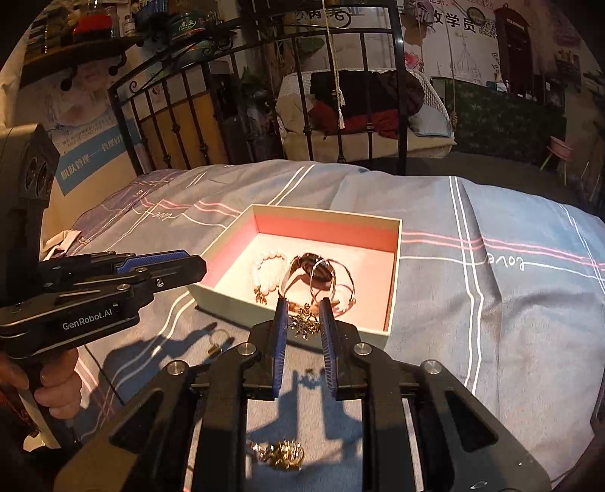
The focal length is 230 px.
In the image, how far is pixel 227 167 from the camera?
0.55 m

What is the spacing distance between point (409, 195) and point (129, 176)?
49.09 inches

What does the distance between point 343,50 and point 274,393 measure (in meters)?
2.60

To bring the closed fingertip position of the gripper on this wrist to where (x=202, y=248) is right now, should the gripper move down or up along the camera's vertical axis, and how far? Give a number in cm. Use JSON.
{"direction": "up", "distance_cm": 3.1}

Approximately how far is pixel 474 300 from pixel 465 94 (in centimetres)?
230.0

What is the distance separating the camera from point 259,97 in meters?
1.86

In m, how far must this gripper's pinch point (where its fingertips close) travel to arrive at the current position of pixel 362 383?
0.07

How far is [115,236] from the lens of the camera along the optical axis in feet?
1.33

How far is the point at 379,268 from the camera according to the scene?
25.6cm

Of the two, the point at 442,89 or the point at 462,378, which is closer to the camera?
the point at 462,378

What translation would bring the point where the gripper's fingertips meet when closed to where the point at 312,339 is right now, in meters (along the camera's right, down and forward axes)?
(0.008, 0.043, 0.054)

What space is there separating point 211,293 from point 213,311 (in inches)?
1.45

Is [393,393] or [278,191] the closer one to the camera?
[393,393]

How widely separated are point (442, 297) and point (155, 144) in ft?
3.93

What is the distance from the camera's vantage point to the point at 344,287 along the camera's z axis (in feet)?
0.80

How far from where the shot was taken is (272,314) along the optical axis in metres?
0.17

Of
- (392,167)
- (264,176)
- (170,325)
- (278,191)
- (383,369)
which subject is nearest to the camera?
(383,369)

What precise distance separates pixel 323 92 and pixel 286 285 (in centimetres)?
146.3

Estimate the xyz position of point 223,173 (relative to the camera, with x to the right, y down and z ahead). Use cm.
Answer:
(-18.6, -17.0, 51.8)

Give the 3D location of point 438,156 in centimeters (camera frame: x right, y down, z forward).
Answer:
(82.5, -53.0, 115.4)

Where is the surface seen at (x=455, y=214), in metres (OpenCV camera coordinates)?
(0.239, -0.047, 0.302)

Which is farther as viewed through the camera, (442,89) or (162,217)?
(442,89)

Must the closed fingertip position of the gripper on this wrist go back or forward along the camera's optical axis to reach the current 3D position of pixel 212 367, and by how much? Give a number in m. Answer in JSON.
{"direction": "back", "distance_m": 0.066}

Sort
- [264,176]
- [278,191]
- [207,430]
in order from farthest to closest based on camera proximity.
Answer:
[264,176] → [278,191] → [207,430]

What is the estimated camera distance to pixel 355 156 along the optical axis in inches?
47.36

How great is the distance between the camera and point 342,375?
0.214 feet

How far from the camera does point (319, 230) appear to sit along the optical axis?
11.61 inches
